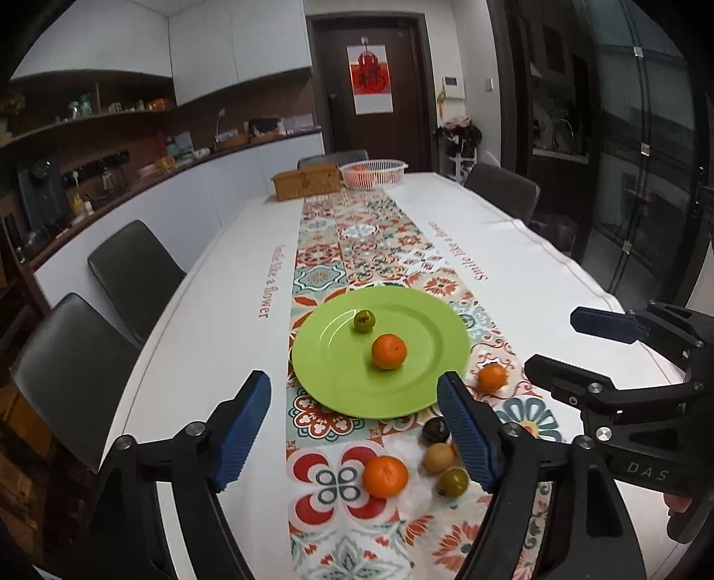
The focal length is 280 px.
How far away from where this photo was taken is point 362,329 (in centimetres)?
36.5

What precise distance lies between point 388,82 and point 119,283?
7.980 feet

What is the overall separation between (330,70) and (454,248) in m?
2.229

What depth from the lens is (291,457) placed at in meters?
0.244

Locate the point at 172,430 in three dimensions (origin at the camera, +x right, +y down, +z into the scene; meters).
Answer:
(-0.234, 0.165, 0.269)

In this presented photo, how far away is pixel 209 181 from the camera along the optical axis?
1696 millimetres

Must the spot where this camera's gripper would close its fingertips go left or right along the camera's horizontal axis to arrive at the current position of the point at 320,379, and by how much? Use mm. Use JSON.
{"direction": "left", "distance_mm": 38}

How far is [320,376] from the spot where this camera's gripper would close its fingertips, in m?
0.188

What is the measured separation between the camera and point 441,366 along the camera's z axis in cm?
30.0

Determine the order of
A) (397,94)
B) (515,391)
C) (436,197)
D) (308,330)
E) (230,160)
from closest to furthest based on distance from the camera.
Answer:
(515,391)
(308,330)
(436,197)
(230,160)
(397,94)

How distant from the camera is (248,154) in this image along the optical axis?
1662mm

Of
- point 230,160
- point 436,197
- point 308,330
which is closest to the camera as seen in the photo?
point 308,330

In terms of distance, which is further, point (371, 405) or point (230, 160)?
point (230, 160)

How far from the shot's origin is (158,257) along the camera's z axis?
92.7cm

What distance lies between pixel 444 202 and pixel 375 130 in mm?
1771

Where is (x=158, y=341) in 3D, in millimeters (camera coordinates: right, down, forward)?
(-364, 70, 412)

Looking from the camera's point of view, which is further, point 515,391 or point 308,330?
point 308,330

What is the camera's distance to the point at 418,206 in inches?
30.30

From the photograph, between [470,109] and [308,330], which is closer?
[308,330]

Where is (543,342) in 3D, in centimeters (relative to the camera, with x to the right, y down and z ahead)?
(26.6, 5.5, 31.5)

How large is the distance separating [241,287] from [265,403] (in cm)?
45.1

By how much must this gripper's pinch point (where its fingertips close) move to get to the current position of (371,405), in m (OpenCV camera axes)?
(0.018, 0.070, 0.137)

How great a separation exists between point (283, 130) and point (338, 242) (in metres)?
1.707

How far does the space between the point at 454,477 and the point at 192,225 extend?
176.7 cm

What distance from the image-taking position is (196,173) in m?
1.496

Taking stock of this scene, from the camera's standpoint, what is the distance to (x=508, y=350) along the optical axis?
1.036 feet

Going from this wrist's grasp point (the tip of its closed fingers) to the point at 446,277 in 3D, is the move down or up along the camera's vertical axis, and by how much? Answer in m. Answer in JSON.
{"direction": "up", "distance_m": 0.080}
